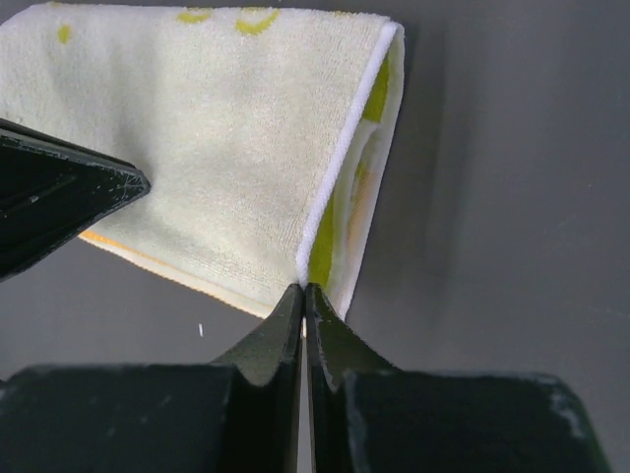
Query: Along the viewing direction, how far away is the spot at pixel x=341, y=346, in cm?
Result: 8.7cm.
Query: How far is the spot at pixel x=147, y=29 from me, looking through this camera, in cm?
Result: 19.4cm.
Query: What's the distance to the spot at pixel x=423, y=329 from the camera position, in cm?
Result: 17.5cm.
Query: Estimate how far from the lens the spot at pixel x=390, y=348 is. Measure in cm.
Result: 18.3cm.
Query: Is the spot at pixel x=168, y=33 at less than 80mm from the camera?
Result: Nope.
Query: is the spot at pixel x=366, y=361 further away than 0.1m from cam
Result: Nope.
